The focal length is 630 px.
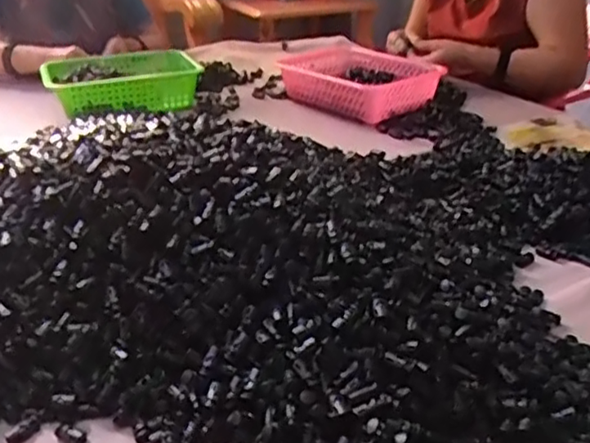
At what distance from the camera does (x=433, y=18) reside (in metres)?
1.476

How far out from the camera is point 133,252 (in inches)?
24.18

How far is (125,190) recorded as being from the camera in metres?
0.644

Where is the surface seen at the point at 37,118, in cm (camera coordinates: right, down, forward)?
(-48.5, -19.5, 118.0)

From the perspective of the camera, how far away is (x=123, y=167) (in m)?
0.674

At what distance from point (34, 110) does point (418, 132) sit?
0.734 metres

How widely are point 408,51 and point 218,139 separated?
0.779 metres

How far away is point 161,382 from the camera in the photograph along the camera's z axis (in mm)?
555

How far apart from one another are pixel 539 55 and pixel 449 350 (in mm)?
893

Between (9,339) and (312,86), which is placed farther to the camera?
(312,86)

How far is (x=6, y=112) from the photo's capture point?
121.6 cm

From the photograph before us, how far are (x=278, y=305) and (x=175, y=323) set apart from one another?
9.9 cm

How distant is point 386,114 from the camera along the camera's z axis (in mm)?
1145

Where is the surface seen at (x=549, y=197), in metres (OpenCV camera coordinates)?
(0.344, -0.033, 0.848)

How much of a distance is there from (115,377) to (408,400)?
0.253 meters

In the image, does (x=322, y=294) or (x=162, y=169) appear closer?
(x=322, y=294)

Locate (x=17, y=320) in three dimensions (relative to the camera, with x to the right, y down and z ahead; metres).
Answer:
(-0.257, 0.092, 0.581)

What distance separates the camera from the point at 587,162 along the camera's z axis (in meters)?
0.906

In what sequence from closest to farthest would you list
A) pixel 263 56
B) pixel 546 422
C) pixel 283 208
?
pixel 546 422 → pixel 283 208 → pixel 263 56

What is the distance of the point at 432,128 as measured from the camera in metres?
1.118

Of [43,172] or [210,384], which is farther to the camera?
[43,172]

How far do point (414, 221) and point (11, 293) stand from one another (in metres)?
0.442

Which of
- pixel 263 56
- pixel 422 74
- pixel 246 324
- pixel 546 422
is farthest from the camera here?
pixel 263 56
